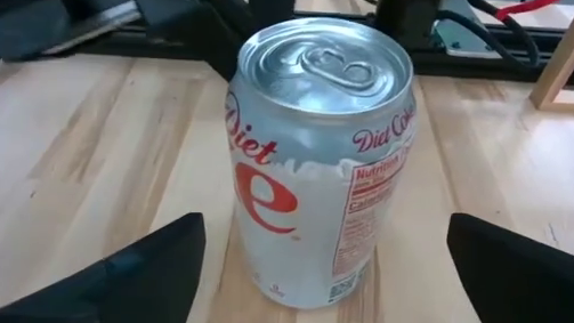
> How far apart are the can near (x=321, y=172) and the point at (x=241, y=314) in real space, point to point? Round it. Tell me briefly.
roughly 4 inches
> What depth does the camera see the can near (x=321, y=172) at? Round it. Tell me briefly.
About 4 inches.
> Work out how far the point at (x=294, y=93) is from the point at (x=483, y=168). Round it. Tell me briefly.
Around 8 inches, point to point.
